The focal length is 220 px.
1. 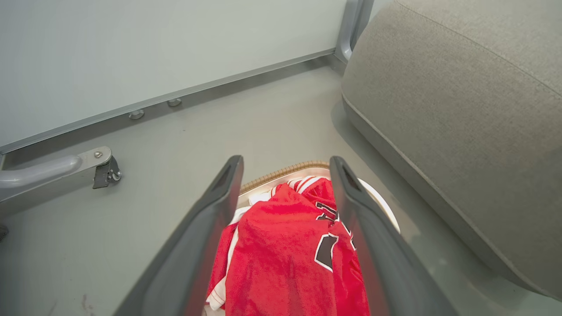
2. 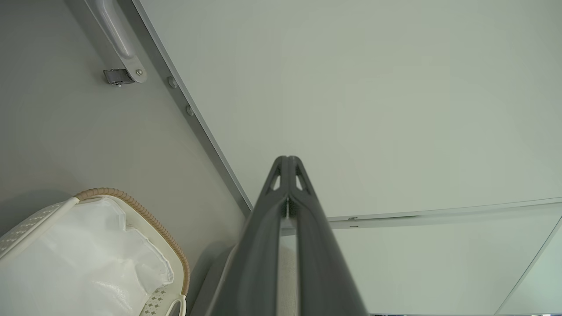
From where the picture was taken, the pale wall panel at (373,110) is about 58.1 cm away.
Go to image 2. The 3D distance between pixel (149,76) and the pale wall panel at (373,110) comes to 64.7 cm.
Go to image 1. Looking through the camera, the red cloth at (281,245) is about 27.0 cm away.
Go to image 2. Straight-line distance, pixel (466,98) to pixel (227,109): 63.9 cm.
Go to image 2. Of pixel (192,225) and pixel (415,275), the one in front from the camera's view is pixel (192,225).
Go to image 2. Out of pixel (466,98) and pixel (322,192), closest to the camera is pixel (466,98).
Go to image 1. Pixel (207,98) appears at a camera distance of 65.7 cm.
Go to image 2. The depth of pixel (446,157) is 62.1 cm.
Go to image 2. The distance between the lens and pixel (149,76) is 60.8 cm.
